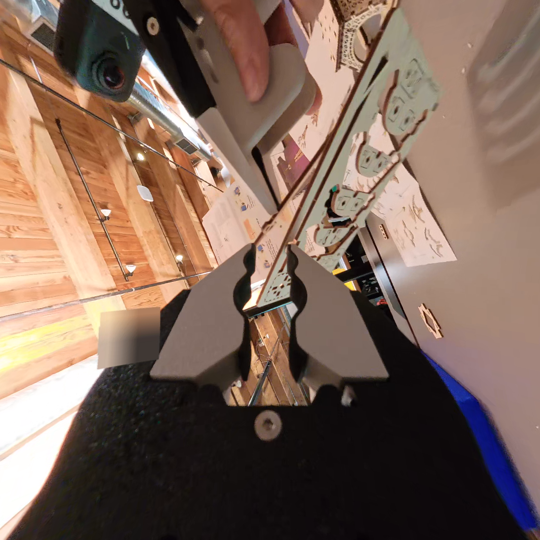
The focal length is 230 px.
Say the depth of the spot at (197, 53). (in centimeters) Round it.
11 centimetres

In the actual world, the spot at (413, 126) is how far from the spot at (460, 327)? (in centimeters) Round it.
27 centimetres

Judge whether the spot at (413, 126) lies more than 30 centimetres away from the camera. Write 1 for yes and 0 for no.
0

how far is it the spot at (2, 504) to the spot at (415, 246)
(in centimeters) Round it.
224 centimetres

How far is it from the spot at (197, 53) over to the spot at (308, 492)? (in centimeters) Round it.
17 centimetres

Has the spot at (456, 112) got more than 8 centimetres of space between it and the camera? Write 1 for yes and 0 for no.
1

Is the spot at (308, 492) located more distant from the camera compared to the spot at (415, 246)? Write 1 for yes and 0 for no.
0

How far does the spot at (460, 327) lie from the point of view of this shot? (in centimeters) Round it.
29 centimetres

